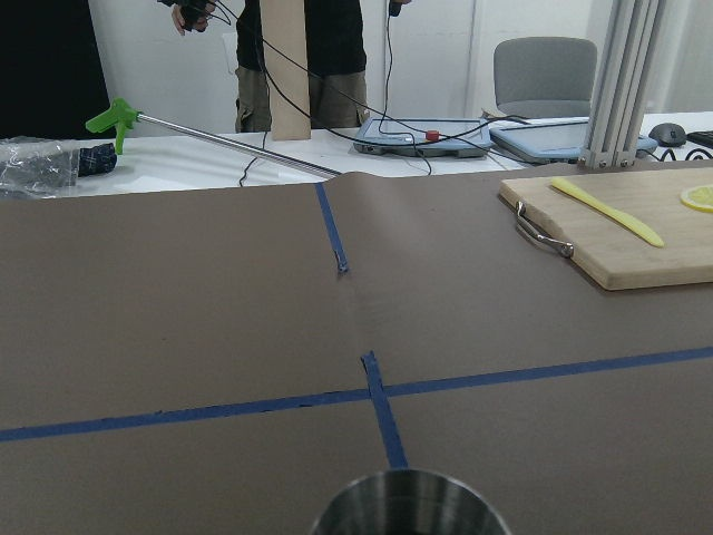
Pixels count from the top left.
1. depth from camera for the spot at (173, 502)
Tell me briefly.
Around 26.2 centimeters.
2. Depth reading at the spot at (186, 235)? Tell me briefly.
Estimated at 53.5 centimeters.
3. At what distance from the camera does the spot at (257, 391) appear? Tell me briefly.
Somewhere near 33.2 centimeters.
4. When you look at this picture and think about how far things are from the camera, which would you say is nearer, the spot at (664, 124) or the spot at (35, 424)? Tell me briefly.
The spot at (35, 424) is nearer.
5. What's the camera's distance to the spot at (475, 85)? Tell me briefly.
It's roughly 257.1 centimeters from the lens.
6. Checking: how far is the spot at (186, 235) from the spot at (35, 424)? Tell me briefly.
Around 26.1 centimeters.
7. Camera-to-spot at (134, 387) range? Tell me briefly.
Close to 33.6 centimeters.
